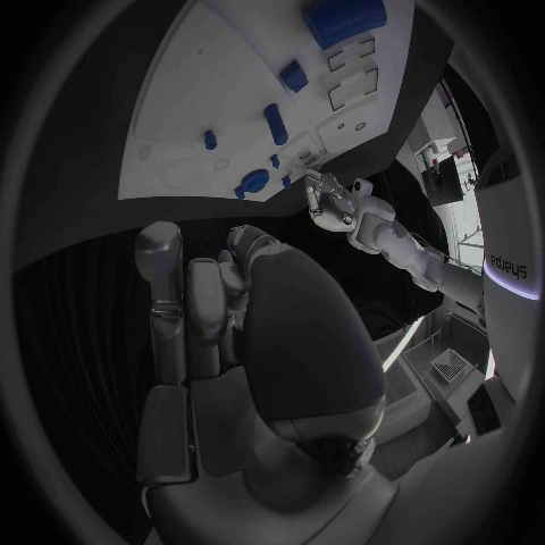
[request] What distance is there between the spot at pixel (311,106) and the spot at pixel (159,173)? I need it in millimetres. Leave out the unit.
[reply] 222
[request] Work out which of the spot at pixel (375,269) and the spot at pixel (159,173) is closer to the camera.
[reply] spot at pixel (159,173)
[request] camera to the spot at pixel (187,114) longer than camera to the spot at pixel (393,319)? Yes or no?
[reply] no
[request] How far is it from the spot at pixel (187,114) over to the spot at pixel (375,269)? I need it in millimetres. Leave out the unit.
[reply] 1294
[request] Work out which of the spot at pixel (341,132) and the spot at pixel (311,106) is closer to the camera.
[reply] spot at pixel (311,106)
